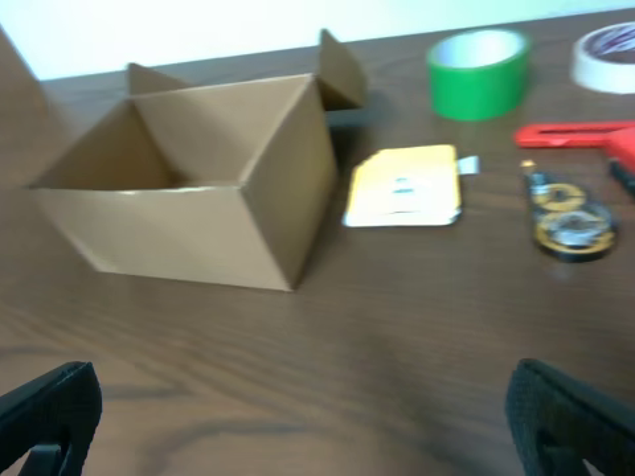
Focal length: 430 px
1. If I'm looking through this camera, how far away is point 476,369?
About 237 millimetres.
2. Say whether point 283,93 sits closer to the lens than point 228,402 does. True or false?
False.
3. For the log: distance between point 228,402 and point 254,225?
About 108 millimetres.
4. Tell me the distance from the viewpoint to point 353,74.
About 398 millimetres.
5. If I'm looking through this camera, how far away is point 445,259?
About 296 millimetres.
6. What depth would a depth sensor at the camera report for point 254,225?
About 259 millimetres.
